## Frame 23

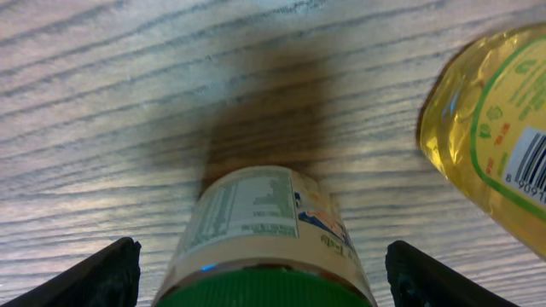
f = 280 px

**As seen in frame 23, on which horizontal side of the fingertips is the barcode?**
right

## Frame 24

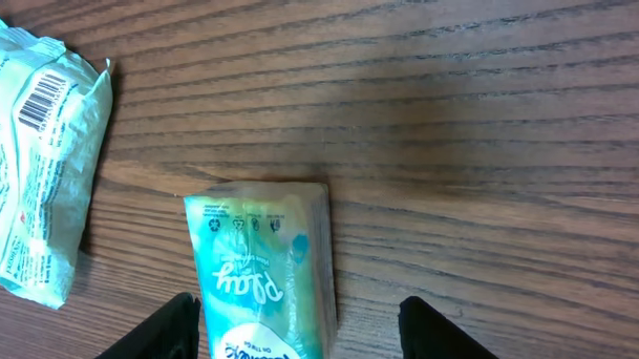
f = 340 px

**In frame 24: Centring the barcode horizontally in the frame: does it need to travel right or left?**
right

